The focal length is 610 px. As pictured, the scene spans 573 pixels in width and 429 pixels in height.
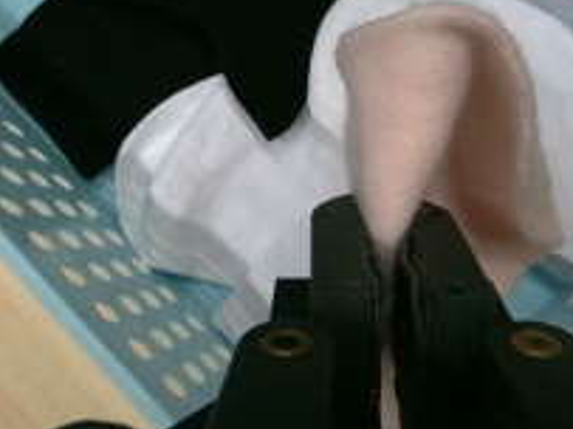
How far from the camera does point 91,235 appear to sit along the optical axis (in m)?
0.223

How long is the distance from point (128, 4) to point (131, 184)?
0.072 meters

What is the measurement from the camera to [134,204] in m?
0.245

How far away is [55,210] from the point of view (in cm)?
21.6

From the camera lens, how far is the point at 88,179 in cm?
25.6

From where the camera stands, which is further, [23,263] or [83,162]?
[83,162]

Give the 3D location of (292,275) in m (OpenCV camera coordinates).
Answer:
(0.003, 0.023, 0.232)

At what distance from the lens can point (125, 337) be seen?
0.184 metres

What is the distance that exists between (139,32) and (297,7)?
0.067 metres

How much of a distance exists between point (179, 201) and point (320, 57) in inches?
3.03

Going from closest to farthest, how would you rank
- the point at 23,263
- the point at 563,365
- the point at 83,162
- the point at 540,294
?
the point at 563,365 → the point at 23,263 → the point at 540,294 → the point at 83,162

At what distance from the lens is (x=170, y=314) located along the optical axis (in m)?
0.220

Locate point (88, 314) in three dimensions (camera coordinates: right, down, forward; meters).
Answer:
(-0.056, 0.029, 0.178)

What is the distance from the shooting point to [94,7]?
0.255 m

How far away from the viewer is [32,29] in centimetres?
25.9

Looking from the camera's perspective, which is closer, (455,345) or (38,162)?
(455,345)

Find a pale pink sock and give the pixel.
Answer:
(447,111)

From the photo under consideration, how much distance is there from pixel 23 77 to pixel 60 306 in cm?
12.7
